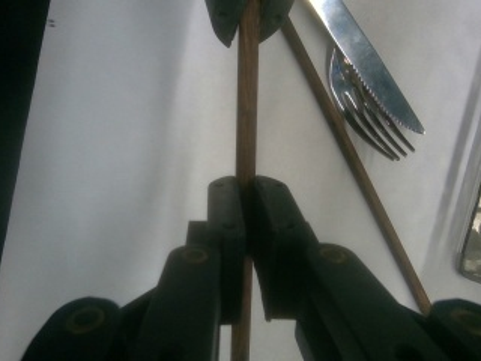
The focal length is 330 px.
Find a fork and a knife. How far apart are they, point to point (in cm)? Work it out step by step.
Fork: pixel (370, 122), depth ≈ 17.2 cm
Knife: pixel (355, 47), depth ≈ 15.8 cm
Offset in the image plane ≈ 3.7 cm
Depth offset = 17.2 − 15.8 = 1.4 cm
Distance = √(offset in the image plane² + depth offset²) = √(3.7² + 1.4²) = 4.0 cm
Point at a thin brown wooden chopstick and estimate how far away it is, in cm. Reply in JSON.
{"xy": [332, 116], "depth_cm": 16.6}
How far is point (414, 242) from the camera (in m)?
0.192
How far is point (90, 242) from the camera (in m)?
0.143
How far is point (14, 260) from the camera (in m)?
0.136
